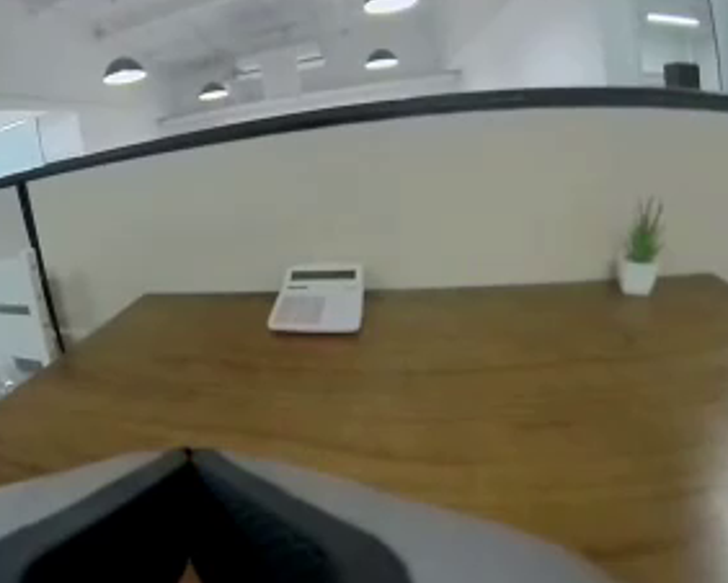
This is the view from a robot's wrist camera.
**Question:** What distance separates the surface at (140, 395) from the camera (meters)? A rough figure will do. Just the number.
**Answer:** 0.36

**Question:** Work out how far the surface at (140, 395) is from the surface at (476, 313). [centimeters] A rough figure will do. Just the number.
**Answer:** 42

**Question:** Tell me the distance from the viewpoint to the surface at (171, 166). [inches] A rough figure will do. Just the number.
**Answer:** 22

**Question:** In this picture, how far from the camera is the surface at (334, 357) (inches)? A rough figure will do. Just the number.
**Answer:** 18

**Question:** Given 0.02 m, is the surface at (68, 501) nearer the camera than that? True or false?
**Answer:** false

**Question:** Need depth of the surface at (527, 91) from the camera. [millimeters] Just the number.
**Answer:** 538

